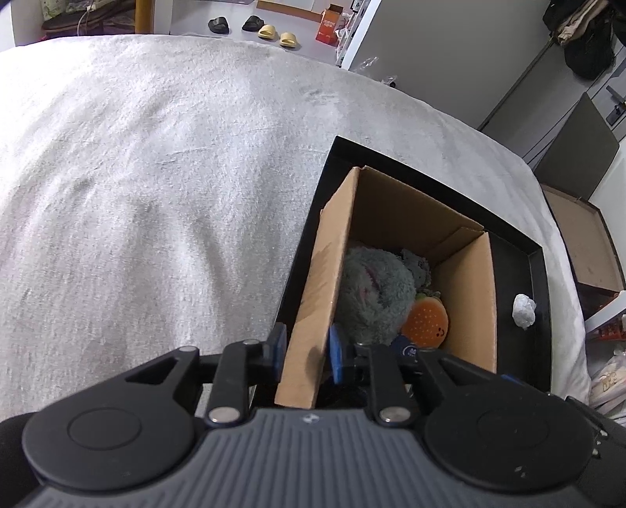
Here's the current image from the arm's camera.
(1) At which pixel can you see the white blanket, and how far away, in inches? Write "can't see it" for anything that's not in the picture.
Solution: (157, 176), 11.1 inches
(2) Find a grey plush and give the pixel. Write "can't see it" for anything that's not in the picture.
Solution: (372, 297)
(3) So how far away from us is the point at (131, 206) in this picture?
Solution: About 10.1 inches from the camera.
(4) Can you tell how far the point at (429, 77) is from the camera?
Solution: Depth: 48.3 inches.
